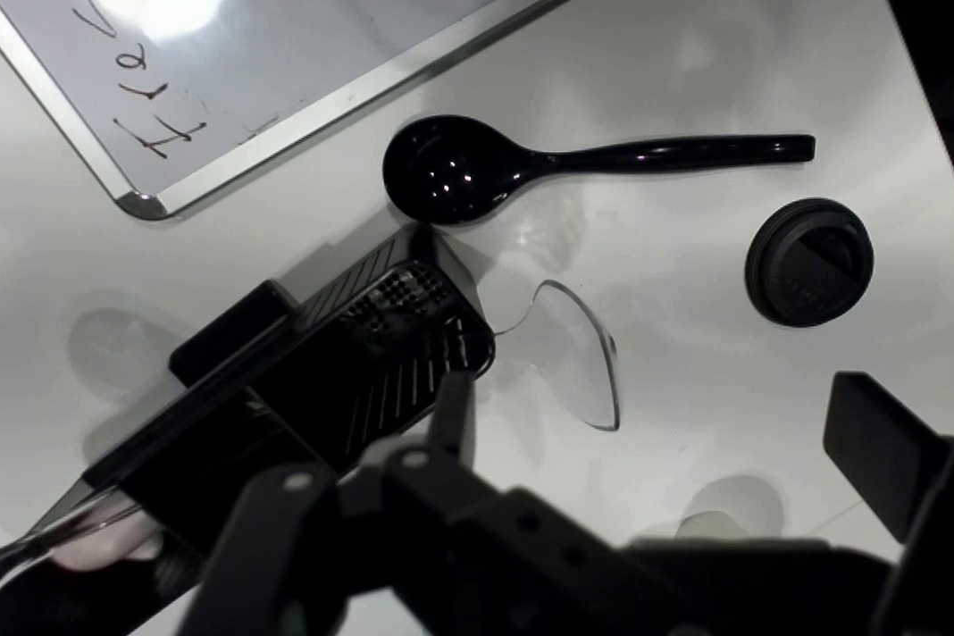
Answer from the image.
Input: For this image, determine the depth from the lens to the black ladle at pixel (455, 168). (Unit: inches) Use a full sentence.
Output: In this image, the depth of the black ladle at pixel (455, 168) is roughly 13.7 in.
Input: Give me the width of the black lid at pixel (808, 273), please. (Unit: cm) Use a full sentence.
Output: The true width of the black lid at pixel (808, 273) is 7.8 cm.
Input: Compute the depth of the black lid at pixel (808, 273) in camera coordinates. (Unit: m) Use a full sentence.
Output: The range from the camera to the black lid at pixel (808, 273) is 0.395 m.
